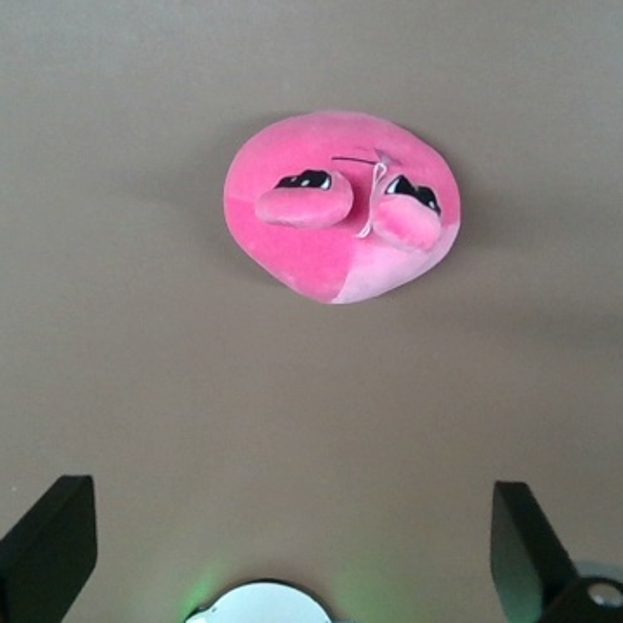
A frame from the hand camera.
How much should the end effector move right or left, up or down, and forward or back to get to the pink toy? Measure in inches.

right by 0.5 inches; up by 3.2 inches; forward by 10.4 inches

